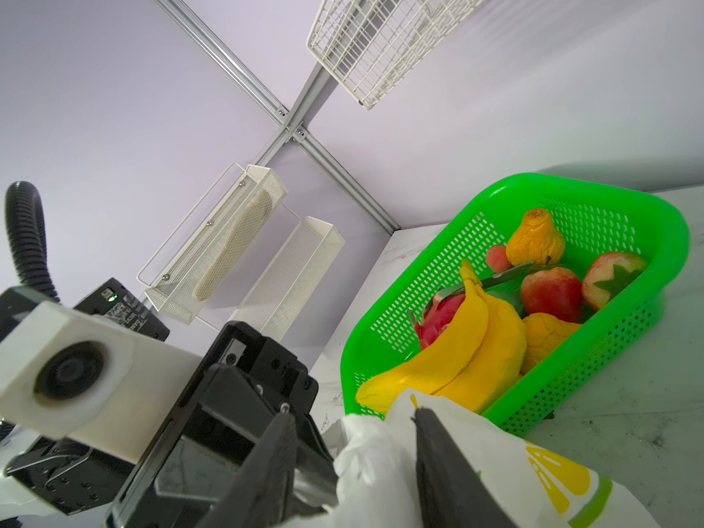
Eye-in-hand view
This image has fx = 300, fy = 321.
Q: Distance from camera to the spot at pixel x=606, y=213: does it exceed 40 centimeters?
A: No
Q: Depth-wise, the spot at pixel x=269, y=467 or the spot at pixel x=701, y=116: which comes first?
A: The spot at pixel x=269, y=467
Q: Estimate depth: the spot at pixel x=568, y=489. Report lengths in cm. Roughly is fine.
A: 17 centimeters
